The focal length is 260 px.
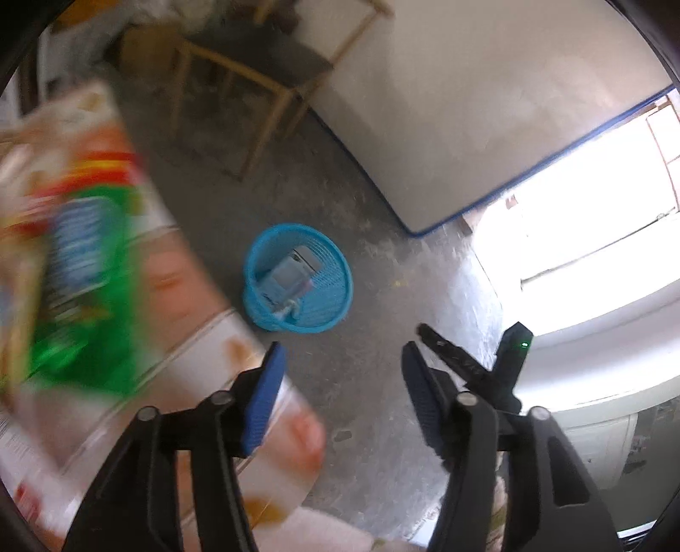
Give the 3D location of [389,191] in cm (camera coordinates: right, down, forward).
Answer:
(22.2, -42.8, 112.0)

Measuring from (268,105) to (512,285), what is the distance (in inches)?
85.38

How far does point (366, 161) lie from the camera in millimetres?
1097

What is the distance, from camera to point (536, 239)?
2.432 meters

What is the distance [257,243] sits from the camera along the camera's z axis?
0.516 metres

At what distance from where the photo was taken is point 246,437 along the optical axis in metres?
0.065

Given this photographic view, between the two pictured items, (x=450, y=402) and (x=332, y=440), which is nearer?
(x=450, y=402)

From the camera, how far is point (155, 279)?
173 mm

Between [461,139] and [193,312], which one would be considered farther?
[461,139]

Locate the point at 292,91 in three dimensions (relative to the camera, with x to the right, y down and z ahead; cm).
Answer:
(-11.4, -46.3, 48.9)

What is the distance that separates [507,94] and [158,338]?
1128 millimetres

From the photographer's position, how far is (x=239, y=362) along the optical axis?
19.9cm

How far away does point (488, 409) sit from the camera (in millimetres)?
66

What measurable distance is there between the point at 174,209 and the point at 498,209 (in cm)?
280.1

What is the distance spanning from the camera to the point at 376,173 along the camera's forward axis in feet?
3.632

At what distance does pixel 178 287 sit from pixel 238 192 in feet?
2.230

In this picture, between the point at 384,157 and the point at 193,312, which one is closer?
the point at 193,312

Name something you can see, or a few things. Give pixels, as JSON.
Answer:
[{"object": "blurred colourful carton", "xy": [84, 271]}, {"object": "blue mesh basket", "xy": [330, 294]}]
